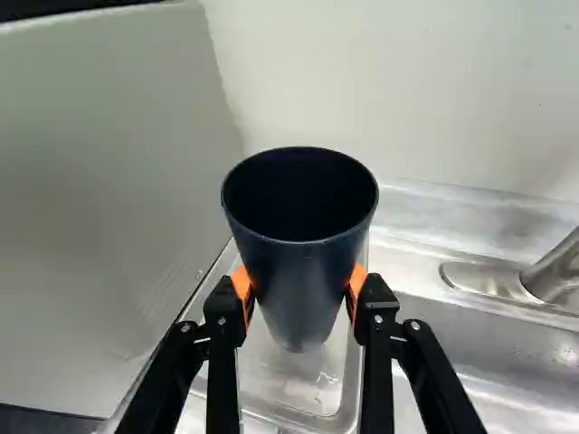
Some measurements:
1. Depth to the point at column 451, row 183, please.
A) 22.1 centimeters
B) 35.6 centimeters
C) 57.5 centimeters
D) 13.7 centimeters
B)
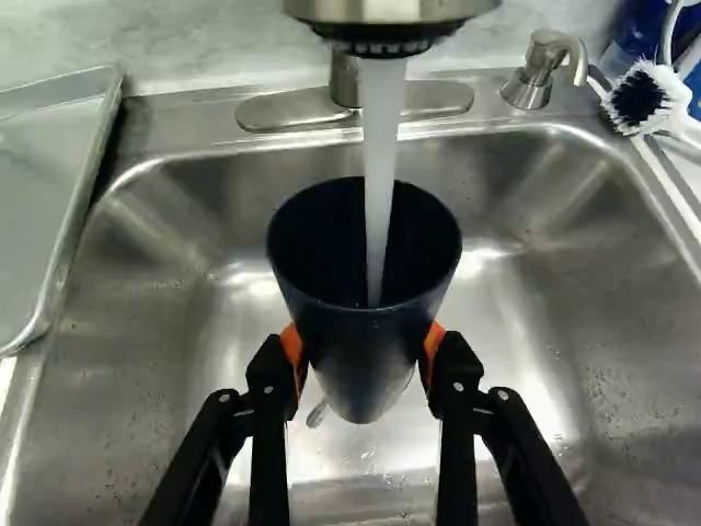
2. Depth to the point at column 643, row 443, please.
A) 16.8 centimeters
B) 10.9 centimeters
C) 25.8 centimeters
C)
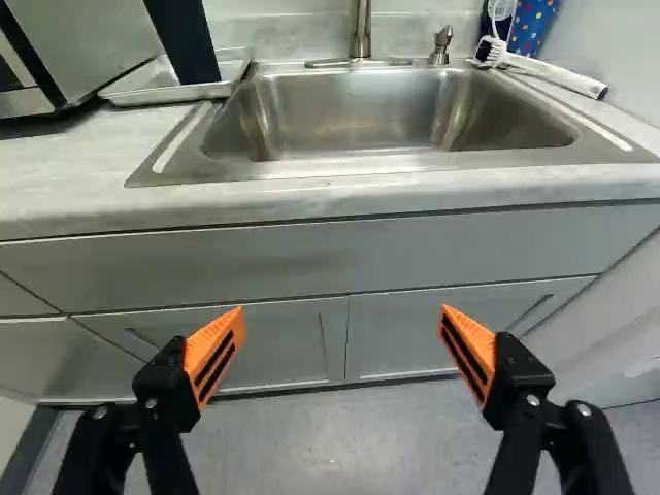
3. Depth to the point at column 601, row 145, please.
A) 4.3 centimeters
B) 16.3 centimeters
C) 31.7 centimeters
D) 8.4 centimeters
C)
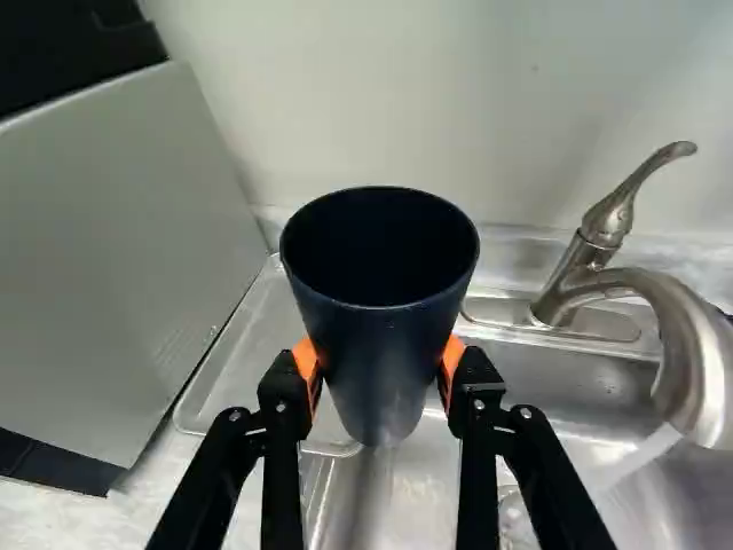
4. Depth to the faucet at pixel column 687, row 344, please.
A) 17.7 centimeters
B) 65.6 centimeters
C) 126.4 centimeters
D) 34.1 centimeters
A)
